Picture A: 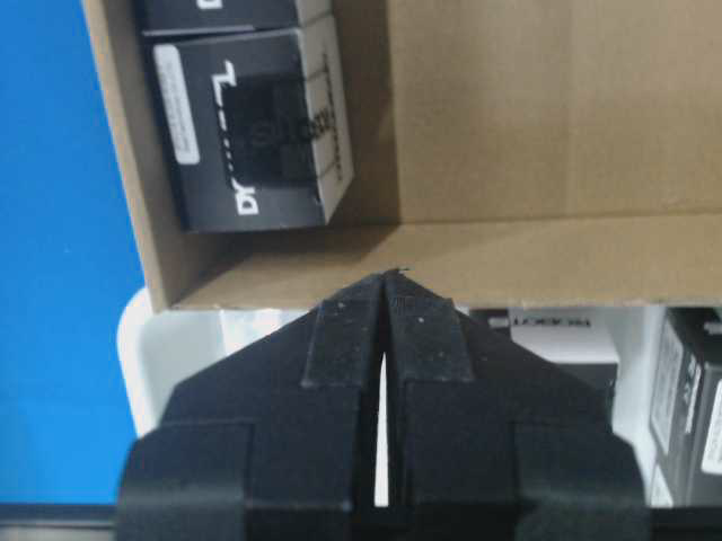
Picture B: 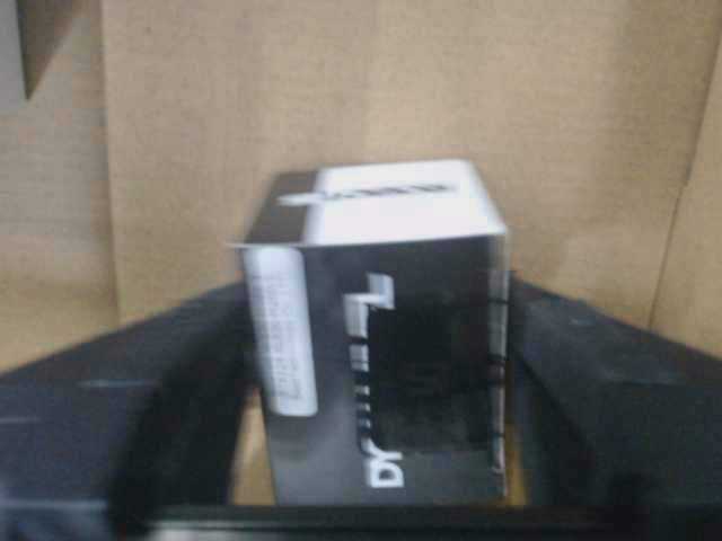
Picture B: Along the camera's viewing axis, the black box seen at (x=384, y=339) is 12.8 cm out.
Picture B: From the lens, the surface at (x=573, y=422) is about 11.3 cm away.
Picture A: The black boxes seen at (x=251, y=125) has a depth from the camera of 21.8 cm.
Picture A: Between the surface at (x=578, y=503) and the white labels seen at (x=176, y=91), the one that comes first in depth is the surface at (x=578, y=503).
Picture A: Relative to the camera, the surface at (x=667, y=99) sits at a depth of 24.6 cm.
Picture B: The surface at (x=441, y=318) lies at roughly 12.6 cm from the camera.
